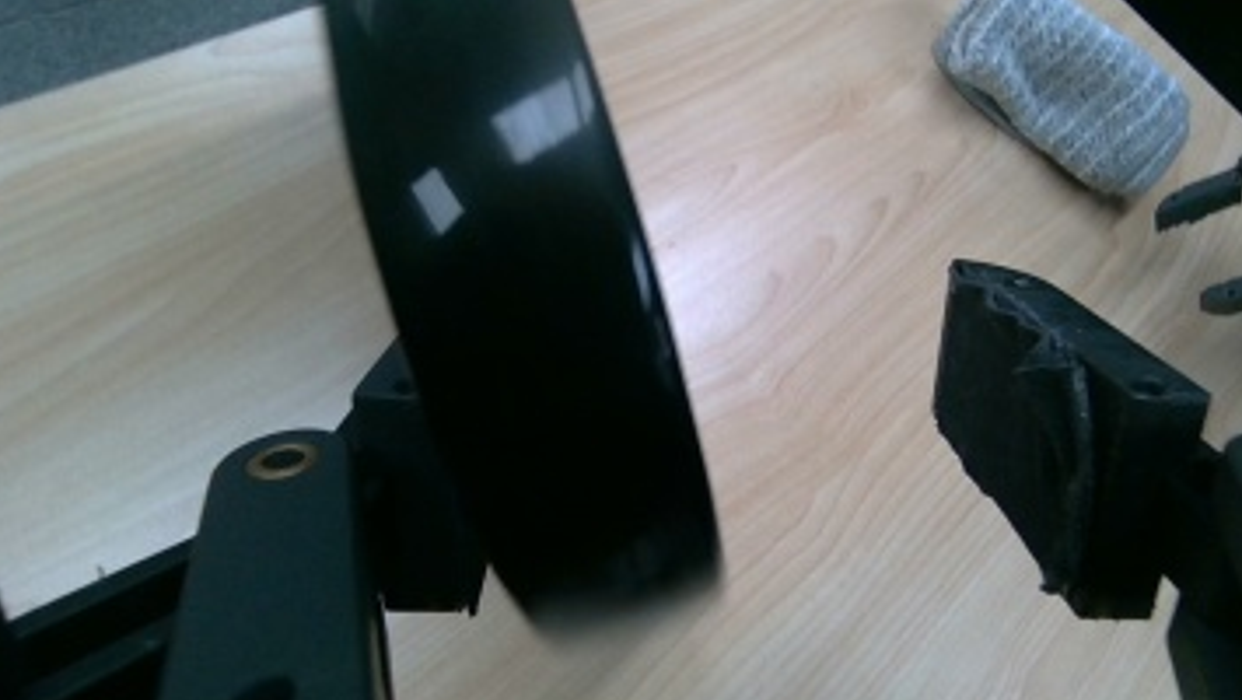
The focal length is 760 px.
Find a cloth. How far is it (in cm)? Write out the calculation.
Location: (1051, 71)
Endpoints: (964, 5), (1169, 164)
Span in the image = √((1169 - 964)² + (164 - 5)²) = 259 px
Physical span ≈ 15.4 cm
Depth = focal length × physical span / span in the image = 760 × 15.4 / 259 = 45.2 cm
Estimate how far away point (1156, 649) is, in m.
0.361
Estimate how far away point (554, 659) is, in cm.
28.9
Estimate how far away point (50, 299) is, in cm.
29.4
